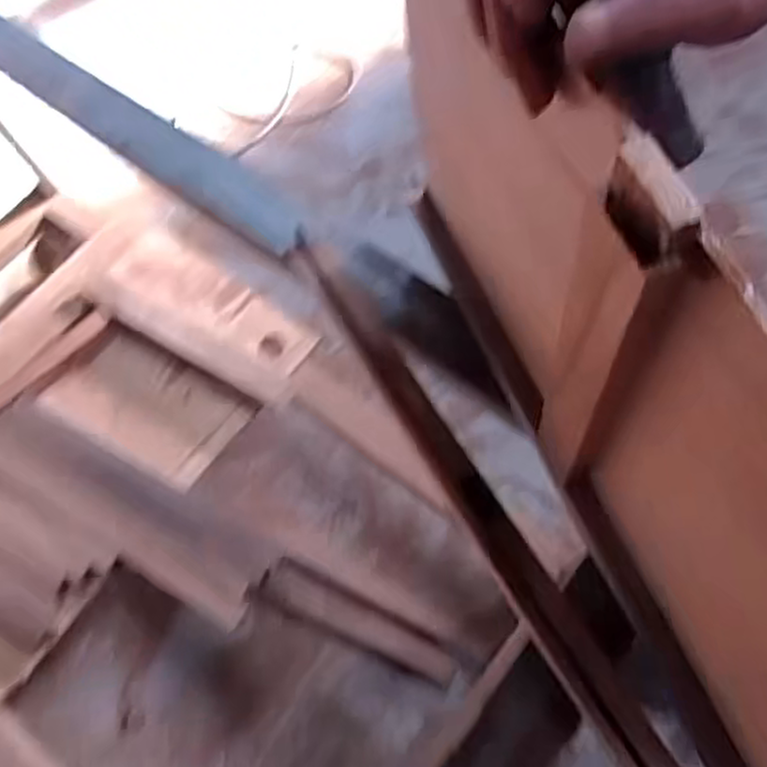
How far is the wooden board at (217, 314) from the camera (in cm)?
120.8
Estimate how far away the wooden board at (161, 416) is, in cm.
114.0
